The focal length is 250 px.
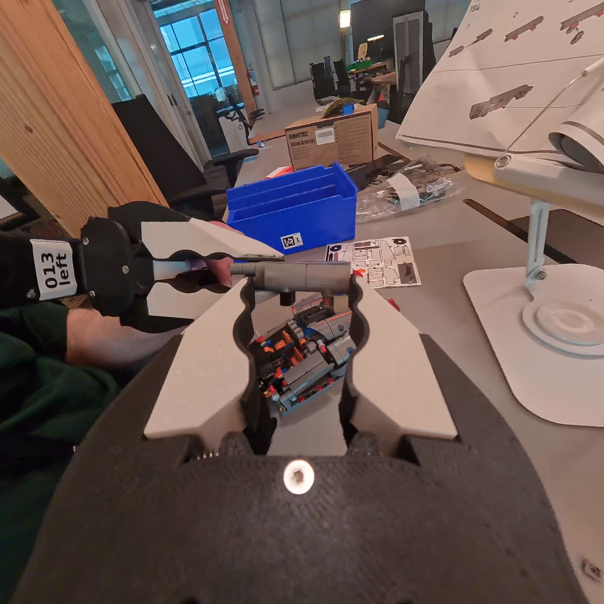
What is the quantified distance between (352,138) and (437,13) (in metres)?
6.701

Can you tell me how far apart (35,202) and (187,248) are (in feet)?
5.652

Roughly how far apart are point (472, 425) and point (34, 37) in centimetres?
75.6

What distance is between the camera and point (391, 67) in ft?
15.179

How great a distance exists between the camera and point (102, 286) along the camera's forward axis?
191mm

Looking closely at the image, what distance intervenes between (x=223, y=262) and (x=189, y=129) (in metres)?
6.023

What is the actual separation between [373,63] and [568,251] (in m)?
6.513

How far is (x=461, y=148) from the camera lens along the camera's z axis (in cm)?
29.2

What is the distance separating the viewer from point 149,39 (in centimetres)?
404.7

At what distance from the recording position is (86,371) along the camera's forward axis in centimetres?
30.0

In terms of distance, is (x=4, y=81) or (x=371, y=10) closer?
(x=4, y=81)

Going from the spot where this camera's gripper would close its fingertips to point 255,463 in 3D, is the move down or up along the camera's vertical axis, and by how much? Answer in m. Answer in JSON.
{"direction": "down", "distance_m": 0.048}

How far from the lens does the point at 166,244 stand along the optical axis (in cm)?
17.1

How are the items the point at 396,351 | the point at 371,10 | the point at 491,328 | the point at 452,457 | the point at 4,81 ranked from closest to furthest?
the point at 452,457
the point at 396,351
the point at 491,328
the point at 4,81
the point at 371,10

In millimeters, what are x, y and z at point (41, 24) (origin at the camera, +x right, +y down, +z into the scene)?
(-444, -473, 432)

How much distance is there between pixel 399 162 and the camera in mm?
774

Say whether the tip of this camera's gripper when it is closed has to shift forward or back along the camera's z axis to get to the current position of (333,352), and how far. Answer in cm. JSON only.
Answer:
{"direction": "forward", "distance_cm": 13.2}

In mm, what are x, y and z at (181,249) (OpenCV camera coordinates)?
(-79, -35, 168)

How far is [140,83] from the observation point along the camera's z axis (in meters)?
3.571

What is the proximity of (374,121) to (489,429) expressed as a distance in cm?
94.9

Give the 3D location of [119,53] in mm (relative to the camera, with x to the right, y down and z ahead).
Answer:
(-2175, -2957, 3013)

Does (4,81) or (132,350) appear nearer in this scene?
(132,350)

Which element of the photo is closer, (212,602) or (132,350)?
(212,602)

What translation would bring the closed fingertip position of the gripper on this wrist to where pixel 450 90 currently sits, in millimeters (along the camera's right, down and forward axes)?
(186, -250, 165)

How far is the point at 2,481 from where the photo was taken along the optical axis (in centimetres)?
18.3

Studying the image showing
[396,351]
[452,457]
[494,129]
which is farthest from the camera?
[494,129]

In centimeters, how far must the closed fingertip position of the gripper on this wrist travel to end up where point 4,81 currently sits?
64.6
